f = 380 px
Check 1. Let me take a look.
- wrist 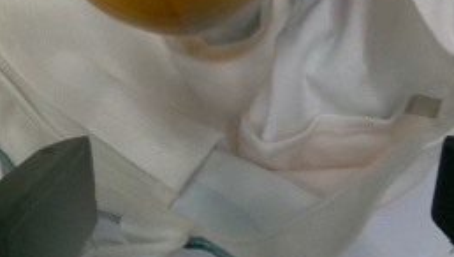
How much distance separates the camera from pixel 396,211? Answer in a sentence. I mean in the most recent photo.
The camera depth at pixel 396,211 is 213 mm.
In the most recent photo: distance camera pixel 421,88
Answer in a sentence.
Pixel 421,88 is at a depth of 141 mm.
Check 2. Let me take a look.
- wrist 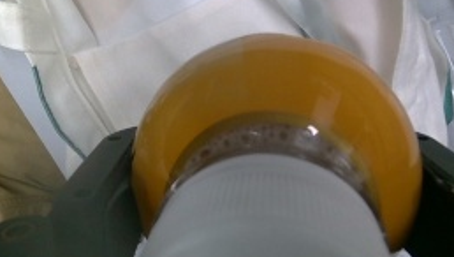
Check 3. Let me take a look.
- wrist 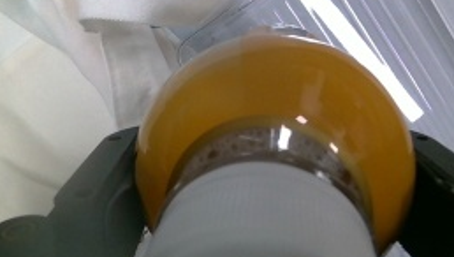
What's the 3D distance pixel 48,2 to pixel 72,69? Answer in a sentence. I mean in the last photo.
The straight-line distance between pixel 48,2 and pixel 72,69 is 85 mm.
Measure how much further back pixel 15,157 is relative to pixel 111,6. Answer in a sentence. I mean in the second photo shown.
The difference in camera distance, pixel 15,157 minus pixel 111,6, is 142 mm.
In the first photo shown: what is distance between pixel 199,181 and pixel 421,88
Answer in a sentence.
The real-world distance between pixel 199,181 and pixel 421,88 is approximately 93 mm.
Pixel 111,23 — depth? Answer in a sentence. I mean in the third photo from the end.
In camera coordinates, pixel 111,23 has a depth of 204 mm.
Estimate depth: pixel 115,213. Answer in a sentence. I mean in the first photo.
The camera depth at pixel 115,213 is 127 mm.
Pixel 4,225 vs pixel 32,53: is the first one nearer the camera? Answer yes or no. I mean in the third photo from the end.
yes
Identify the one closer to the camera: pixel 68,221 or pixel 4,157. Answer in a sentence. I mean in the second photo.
Between pixel 68,221 and pixel 4,157, the lens is nearest to pixel 68,221.
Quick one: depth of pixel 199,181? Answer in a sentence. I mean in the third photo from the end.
The camera sees pixel 199,181 at a depth of 161 mm.
